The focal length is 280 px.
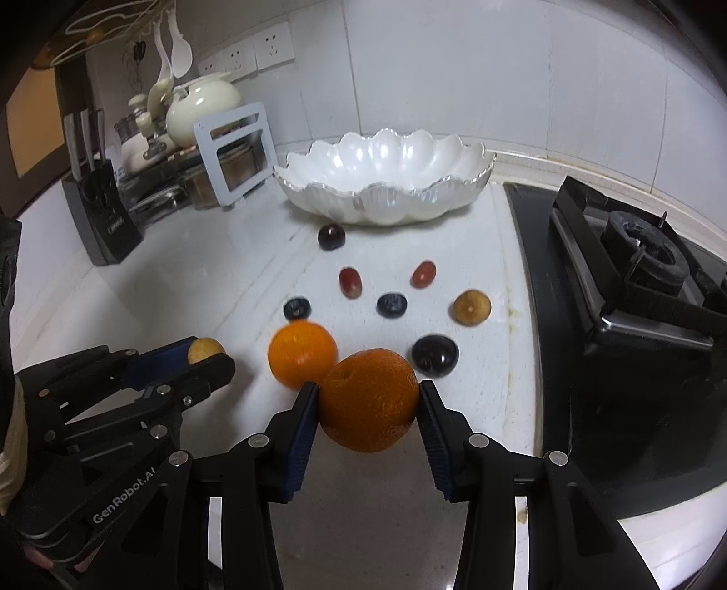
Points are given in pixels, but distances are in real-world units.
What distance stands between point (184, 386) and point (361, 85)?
0.513 m

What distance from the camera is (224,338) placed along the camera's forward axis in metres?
0.218

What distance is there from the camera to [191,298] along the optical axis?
0.263 m

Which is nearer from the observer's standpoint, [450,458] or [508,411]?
[450,458]

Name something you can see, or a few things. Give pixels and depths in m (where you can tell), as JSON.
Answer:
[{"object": "dark plum", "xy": [435, 355], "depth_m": 0.162}, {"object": "knife block", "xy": [102, 218]}, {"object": "cream teapot", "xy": [202, 107], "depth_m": 0.325}, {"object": "dark cherry", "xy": [331, 237], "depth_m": 0.274}, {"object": "white scalloped bowl", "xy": [386, 182]}, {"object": "black gas stove", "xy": [636, 291]}]

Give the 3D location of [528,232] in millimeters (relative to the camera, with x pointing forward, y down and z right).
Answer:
(273, -91, 184)

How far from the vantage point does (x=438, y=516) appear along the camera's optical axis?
11.4cm

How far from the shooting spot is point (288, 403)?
0.172 m

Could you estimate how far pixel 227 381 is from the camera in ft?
0.450

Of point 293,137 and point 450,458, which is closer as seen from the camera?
point 450,458

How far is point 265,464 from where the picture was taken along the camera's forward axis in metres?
0.070

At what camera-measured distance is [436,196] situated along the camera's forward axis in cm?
24.0

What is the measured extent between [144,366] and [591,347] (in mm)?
295

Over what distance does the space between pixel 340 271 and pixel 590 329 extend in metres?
0.229

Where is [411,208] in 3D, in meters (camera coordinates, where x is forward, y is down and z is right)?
(0.250, -0.098, 0.042)

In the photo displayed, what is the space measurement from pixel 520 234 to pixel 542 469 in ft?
0.923

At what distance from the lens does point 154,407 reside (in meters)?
0.082

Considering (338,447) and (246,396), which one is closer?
(338,447)
